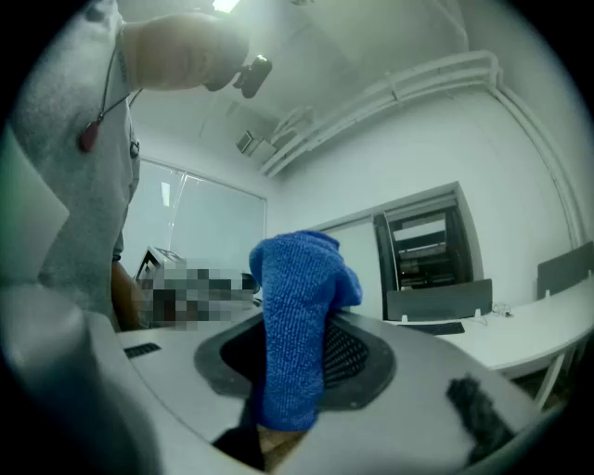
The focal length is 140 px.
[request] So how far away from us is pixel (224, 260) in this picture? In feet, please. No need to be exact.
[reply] around 5 feet
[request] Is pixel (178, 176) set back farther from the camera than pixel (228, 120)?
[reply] no
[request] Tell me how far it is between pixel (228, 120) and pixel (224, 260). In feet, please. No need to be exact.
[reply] around 8 feet
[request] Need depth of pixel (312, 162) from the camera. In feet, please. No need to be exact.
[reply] around 6 feet
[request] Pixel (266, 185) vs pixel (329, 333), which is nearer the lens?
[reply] pixel (329, 333)
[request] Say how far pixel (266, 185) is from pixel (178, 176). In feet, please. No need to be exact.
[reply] around 4 feet
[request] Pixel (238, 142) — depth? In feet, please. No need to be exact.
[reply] around 6 feet
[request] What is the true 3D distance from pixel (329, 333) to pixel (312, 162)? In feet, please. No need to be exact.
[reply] around 7 feet
